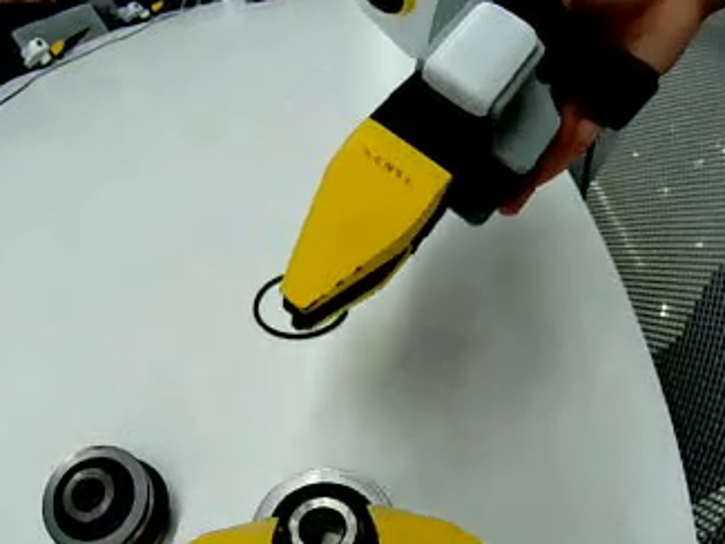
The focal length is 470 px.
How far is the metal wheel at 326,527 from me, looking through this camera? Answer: Roughly 12.6 centimetres from the viewpoint.
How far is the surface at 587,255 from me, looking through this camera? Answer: Roughly 23.6 centimetres from the viewpoint.
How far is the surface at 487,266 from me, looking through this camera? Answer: Roughly 23.1 centimetres from the viewpoint.
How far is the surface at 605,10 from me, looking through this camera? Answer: Roughly 14.4 centimetres from the viewpoint.
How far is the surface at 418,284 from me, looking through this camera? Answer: Roughly 22.3 centimetres from the viewpoint.
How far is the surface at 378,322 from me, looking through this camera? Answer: Roughly 20.5 centimetres from the viewpoint.
